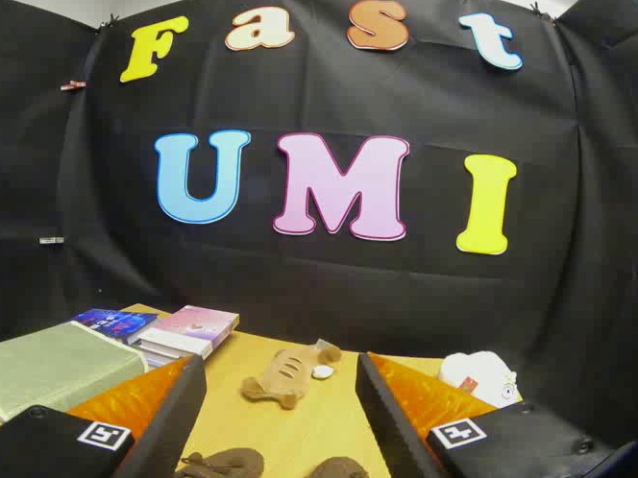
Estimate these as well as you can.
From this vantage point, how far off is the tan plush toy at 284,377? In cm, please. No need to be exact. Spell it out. fifty-four centimetres
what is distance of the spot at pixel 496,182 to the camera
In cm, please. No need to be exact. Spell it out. seventy-six centimetres
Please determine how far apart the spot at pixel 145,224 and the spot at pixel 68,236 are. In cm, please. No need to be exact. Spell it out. forty-one centimetres
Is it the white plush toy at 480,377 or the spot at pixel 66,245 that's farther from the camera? the spot at pixel 66,245
